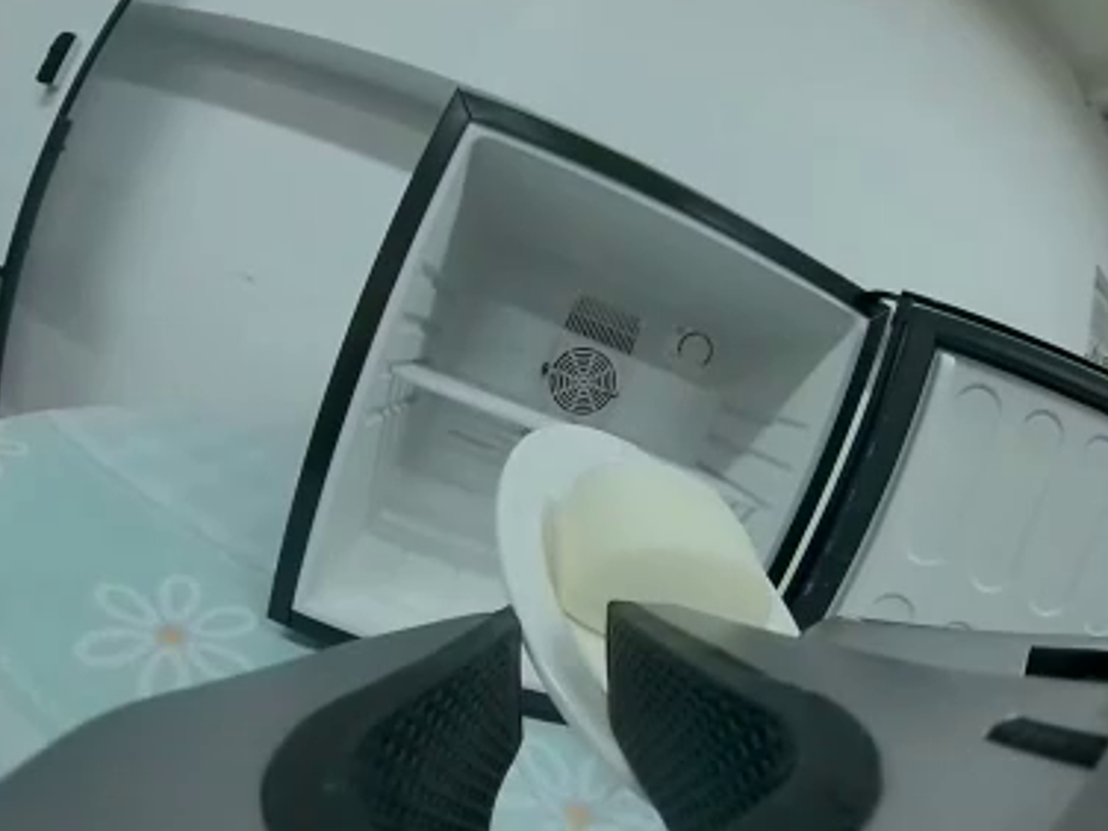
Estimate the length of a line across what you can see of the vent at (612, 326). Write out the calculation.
Physical size ≈ 8.8 cm
Edges: (570, 309), (638, 337)
Size in the image = √((638 - 570)² + (337 - 309)²) = 74 px
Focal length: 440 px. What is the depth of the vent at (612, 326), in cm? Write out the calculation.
Distance from the camera = focal length · physical size / size in the image = 440 · 8.8 / 74 = 52.3 cm
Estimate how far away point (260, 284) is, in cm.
82.1
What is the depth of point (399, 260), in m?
0.30
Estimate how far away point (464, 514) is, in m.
0.52
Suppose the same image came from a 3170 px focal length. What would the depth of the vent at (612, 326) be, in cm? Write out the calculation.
Distance from the camera = focal length · physical size / size in the image = 3170 · 8.8 / 74 = 377.0 cm
